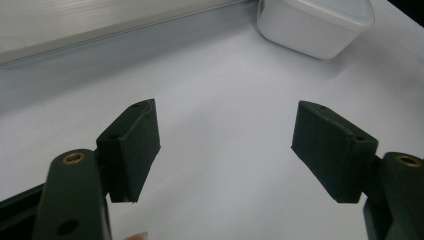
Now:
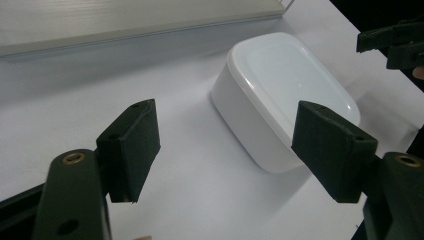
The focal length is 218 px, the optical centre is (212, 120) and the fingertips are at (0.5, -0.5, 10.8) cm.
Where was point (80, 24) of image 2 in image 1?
[73, 23]
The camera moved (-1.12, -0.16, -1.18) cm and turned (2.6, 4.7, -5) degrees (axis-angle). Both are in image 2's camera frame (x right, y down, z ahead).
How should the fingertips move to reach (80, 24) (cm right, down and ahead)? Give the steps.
Match in image 1: (73, 23)
Lens distortion: small
Corrected for the turn = (73, 23) rotated by (-2.6, -4.7, 5) degrees = (59, 17)
Parallax in x = 59 - 80 = -21 px
Pixels from centre = 59 - 212 = -153 px
Depth = (focal length · move right - pixels from centre · move ahead) / parallax = (218 · (-1.12) - (-153) · (-1.18)) / (-21) = (-244.16 - 180.54) / (-21) = -424.7 / (-21) = 20.2 cm
Right of the camera ≈ -12.4 cm
Down from the camera ≈ -9.0 cm
From the fingertips = (right, down, depth) - fingertips = (-12.4, -9.0, 20.2) - (0.5, -0.5, 10.8) = (-12.9, -8.5, 9.4) cm
Between the fingers? no
